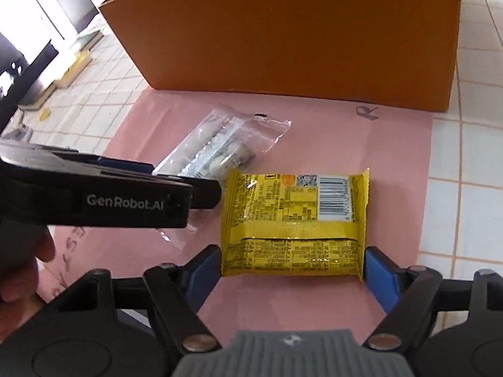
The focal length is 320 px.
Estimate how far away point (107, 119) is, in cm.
30.7
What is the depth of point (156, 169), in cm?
22.1
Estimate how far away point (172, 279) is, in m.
0.090
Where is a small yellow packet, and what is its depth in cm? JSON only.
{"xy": [289, 225], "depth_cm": 14.3}
